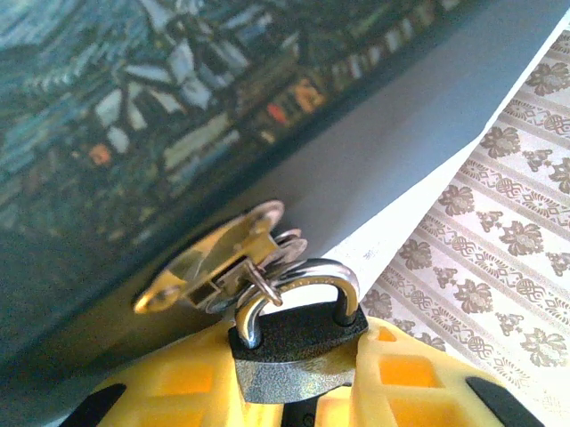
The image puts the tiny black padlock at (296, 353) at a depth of 75 millimetres.
